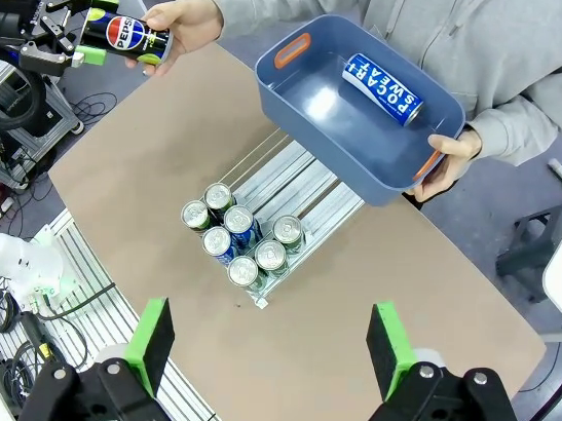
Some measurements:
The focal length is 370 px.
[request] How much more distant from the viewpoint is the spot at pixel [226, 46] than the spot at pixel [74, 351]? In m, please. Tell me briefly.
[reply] Just about 1.17 meters.
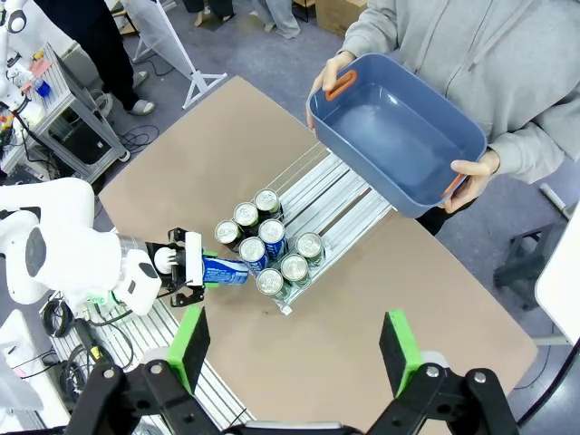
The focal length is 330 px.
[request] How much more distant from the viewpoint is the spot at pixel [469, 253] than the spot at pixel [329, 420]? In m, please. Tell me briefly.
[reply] Just about 0.95 meters.
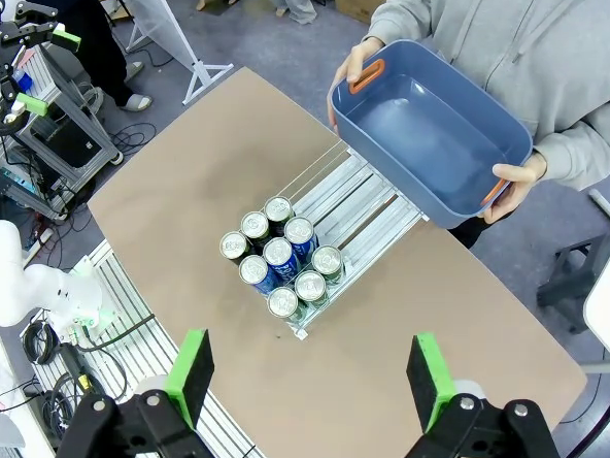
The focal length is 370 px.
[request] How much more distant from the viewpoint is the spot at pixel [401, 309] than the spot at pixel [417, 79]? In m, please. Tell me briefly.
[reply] Just about 0.10 meters.
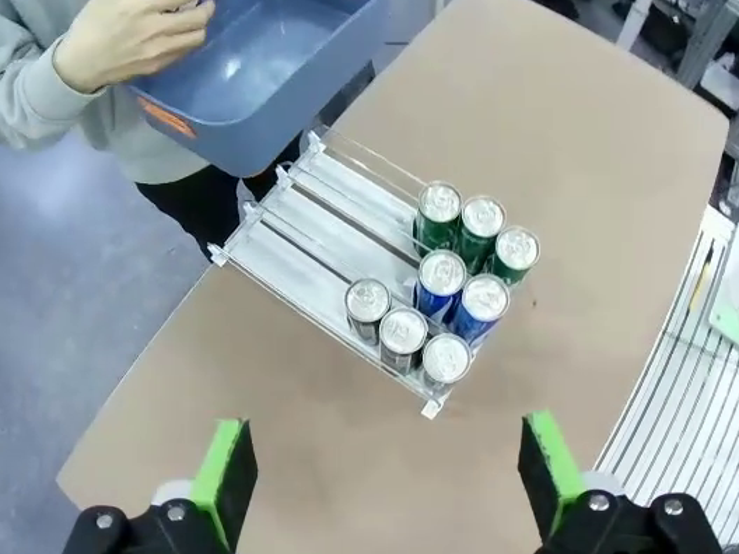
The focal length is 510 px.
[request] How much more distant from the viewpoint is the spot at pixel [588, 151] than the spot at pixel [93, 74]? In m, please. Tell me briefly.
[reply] Just about 0.38 meters.
